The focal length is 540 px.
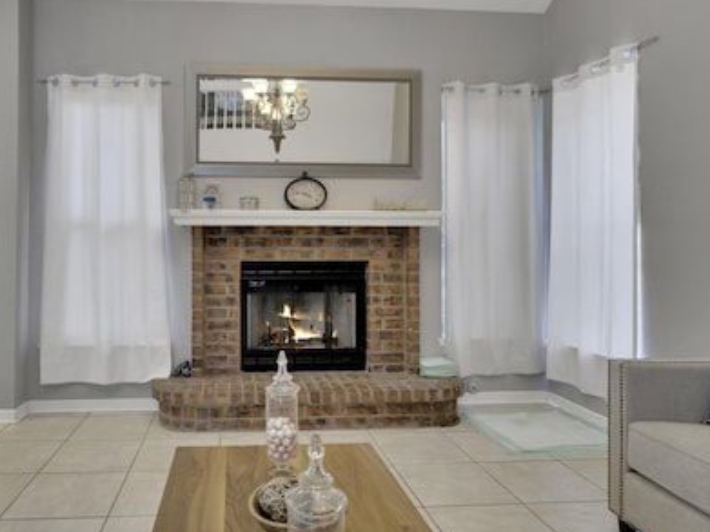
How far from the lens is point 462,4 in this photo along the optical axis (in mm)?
4054

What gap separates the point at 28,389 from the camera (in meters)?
3.46

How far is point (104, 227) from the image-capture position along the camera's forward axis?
349cm

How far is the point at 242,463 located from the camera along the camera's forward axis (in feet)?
5.99

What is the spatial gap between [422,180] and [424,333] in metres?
1.13

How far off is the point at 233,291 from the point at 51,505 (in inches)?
73.4

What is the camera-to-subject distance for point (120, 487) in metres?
2.44

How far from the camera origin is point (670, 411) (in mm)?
2263

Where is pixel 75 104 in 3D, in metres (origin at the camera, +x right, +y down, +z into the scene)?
(-1.94, -1.12, 3.43)

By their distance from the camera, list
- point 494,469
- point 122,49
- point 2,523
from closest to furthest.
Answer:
point 2,523 < point 494,469 < point 122,49

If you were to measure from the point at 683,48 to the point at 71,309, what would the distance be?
12.9ft

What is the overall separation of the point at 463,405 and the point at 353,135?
213 cm

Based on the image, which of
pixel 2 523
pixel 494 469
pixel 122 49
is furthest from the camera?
pixel 122 49

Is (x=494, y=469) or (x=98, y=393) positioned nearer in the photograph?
(x=494, y=469)

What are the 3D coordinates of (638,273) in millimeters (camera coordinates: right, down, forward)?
(1610, 33, 3451)

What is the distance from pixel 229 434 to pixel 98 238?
5.22 ft

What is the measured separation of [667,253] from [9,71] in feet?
13.5

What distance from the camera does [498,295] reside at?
415 centimetres

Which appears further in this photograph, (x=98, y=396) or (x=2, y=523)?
(x=98, y=396)

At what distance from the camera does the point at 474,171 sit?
13.4 feet

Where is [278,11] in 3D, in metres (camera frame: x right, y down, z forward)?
(-0.56, -1.84, 3.78)

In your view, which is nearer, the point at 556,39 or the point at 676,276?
the point at 676,276

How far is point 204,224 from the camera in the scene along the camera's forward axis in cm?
357
